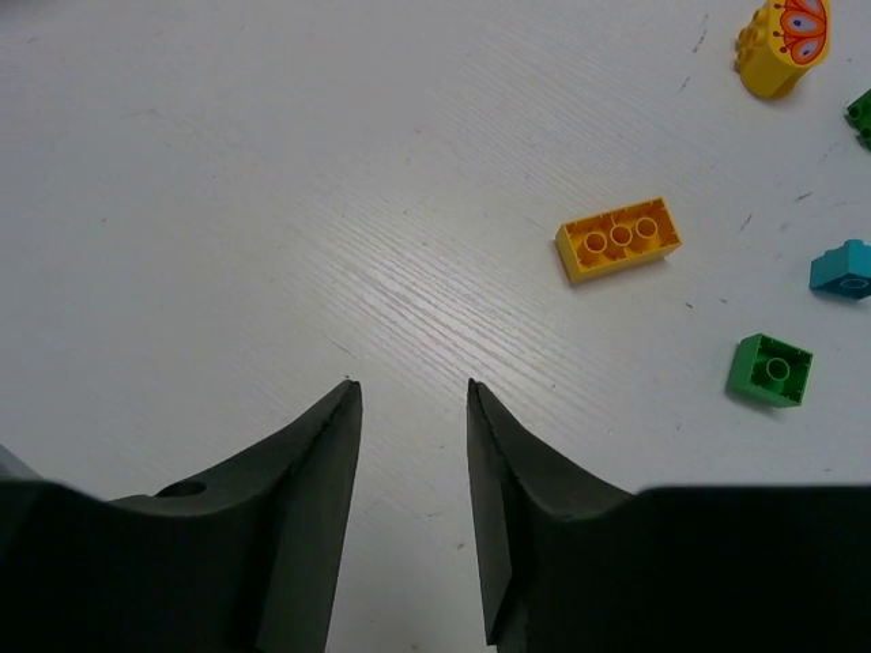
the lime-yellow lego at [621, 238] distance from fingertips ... 217 mm
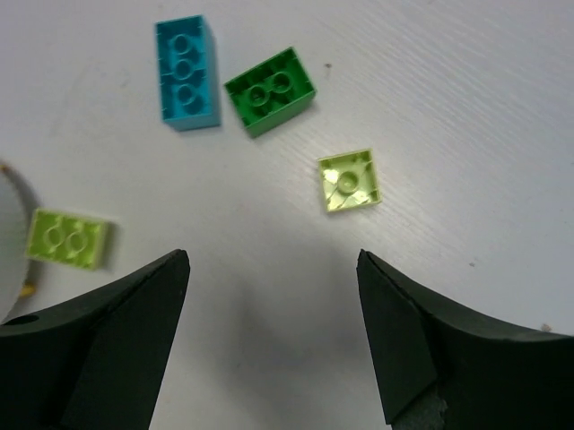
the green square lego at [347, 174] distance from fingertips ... 78 mm
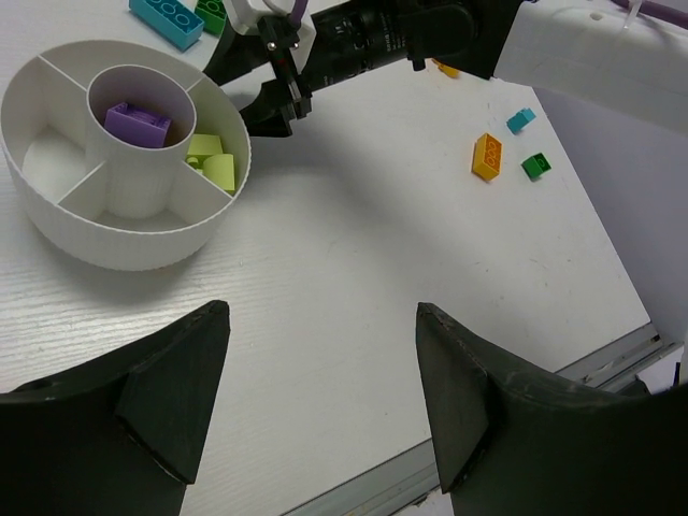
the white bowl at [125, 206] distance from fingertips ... 219 mm
